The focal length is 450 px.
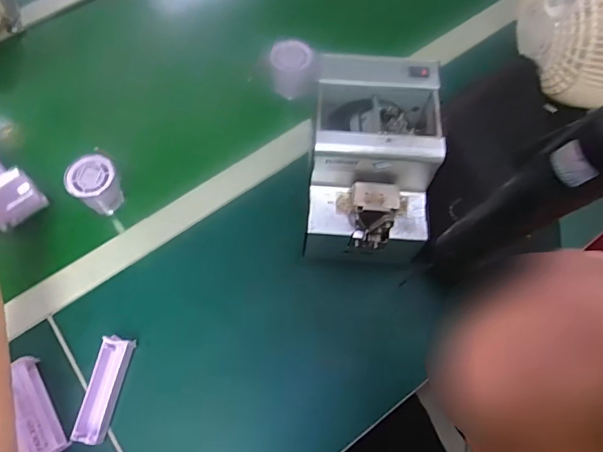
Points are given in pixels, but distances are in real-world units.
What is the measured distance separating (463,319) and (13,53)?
0.80 m

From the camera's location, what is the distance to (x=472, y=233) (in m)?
0.35

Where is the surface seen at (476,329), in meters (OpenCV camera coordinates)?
(0.116, 0.069, 0.312)

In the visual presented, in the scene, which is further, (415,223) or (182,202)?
(182,202)

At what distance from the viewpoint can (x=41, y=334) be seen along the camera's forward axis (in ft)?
1.58

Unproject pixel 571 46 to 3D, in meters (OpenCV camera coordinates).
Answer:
(0.287, -0.192, 0.507)

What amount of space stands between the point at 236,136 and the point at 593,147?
78.6 cm

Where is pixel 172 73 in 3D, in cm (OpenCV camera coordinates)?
(-26.1, -31.0, 90.4)

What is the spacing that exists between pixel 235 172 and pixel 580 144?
0.41 m

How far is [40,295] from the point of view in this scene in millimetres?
503

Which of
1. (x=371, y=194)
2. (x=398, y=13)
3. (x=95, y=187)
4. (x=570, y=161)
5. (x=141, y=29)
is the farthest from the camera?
(x=398, y=13)

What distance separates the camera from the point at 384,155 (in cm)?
43.3

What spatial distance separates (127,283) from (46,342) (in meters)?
0.11

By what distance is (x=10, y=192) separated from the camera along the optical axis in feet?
1.70

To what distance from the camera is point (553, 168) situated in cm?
25.0

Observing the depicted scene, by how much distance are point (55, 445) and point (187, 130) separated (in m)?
0.67

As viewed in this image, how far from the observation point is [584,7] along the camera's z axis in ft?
1.59

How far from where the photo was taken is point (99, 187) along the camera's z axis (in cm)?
51.1

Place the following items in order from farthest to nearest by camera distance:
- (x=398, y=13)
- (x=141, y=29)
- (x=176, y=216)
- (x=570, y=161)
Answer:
(x=398, y=13) → (x=141, y=29) → (x=176, y=216) → (x=570, y=161)

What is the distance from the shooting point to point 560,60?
52.8cm

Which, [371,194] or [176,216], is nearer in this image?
[371,194]

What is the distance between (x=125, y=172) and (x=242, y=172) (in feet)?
1.52

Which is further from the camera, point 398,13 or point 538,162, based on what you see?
point 398,13
